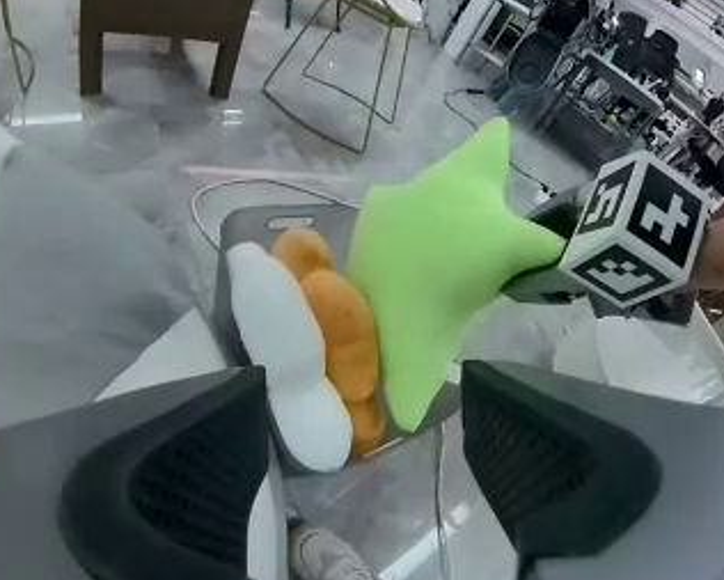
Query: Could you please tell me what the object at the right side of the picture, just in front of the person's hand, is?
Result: A black-and-white marker cube
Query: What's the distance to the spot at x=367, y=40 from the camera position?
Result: ~79.6 inches
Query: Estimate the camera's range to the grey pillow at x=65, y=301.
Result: ~11.1 inches
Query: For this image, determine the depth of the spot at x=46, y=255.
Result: ~10.9 inches
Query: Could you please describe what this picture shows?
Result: Between two dark gripper jaws, a green star-shaped cushion, an orange lumpy cushion and a white rounded cushion rest together on a grey surface in a room with a shiny floor, while another gripper with a patterned marker cube reaches in from the right.
